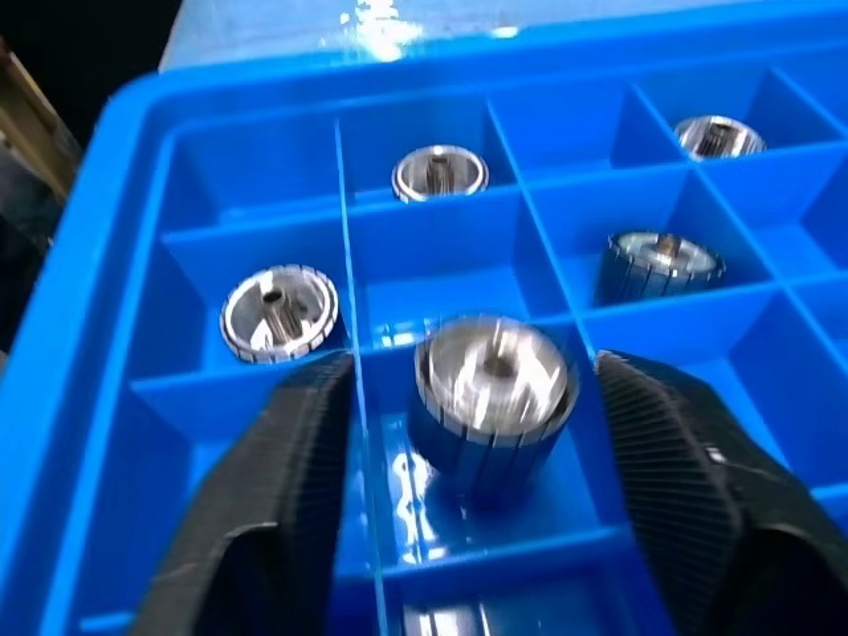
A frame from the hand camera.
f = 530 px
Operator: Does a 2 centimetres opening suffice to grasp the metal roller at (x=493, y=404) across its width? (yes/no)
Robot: no
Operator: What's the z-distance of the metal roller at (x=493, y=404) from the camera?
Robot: 110 millimetres
